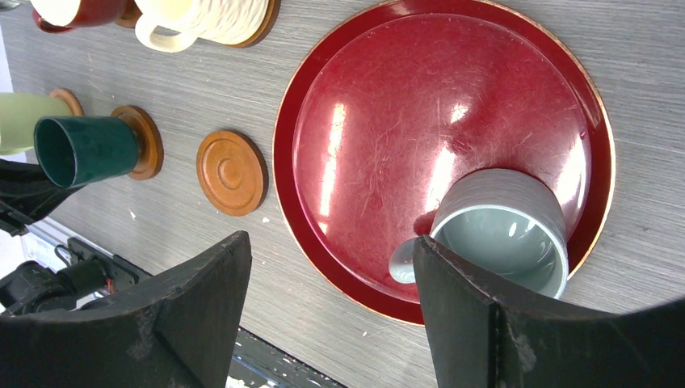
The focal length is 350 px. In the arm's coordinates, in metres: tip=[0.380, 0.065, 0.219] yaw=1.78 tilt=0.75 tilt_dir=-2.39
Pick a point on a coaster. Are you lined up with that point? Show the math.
Coaster: pixel (232, 165)
Going straight down, the gripper lands at: (429, 167)
Offset right in the image ≈ -0.242 m
Offset up in the image ≈ -0.014 m
Image right, in the arm's axes = (cos(yaw), sin(yaw)) = (cos(1.78), sin(1.78)) = (-0.208, 0.978)
Image up, in the arm's axes = (-sin(yaw), cos(yaw)) = (-0.978, -0.208)
Move = offset right × image right + offset up × image up = -0.242 × (-0.208, 0.978) + (-0.014) × (-0.978, -0.208) = (0.064, -0.234) m
Goal = tip + move = (0.380, 0.065) + (0.064, -0.234) = (0.444, -0.169) m
Distance to move = √(0.064² + (-0.234)²) = 0.243 m
Lined up (within 0.02 m)? 0.243 ≥ 0.02, so no
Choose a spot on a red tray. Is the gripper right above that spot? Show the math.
Red tray: pixel (441, 90)
Going straight down, the gripper lands at: (429, 167)
Offset right in the image ≈ 0.007 m
Offset up in the image ≈ 0.069 m
Image right, in the arm's axes = (cos(yaw), sin(yaw)) = (cos(1.78), sin(1.78)) = (-0.208, 0.978)
Image up, in the arm's axes = (-sin(yaw), cos(yaw)) = (-0.978, -0.208)
Move = offset right × image right + offset up × image up = 0.007 × (-0.208, 0.978) + 0.069 × (-0.978, -0.208) = (-0.069, -0.008) m
Goal = tip + move = (0.380, 0.065) + (-0.069, -0.008) = (0.311, 0.057) m
Distance to move = √((-0.069)² + (-0.008)²) = 0.069 m
Lined up (within 0.02 m)? 0.069 ≥ 0.02, so no
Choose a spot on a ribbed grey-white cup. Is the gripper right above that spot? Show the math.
Ribbed grey-white cup: pixel (497, 222)
Going straight down, the gripper lands at: (429, 167)
Offset right in the image ≈ 0.063 m
Offset up in the image ≈ -0.044 m
Image right, in the arm's axes = (cos(yaw), sin(yaw)) = (cos(1.78), sin(1.78)) = (-0.208, 0.978)
Image up, in the arm's axes = (-sin(yaw), cos(yaw)) = (-0.978, -0.208)
Move = offset right × image right + offset up × image up = 0.063 × (-0.208, 0.978) + (-0.044) × (-0.978, -0.208) = (0.030, 0.071) m
Goal = tip + move = (0.380, 0.065) + (0.030, 0.071) = (0.410, 0.136) m
Distance to move = √(0.030² + 0.071²) = 0.077 m
Lined up (within 0.02 m)? 0.077 ≥ 0.02, so no
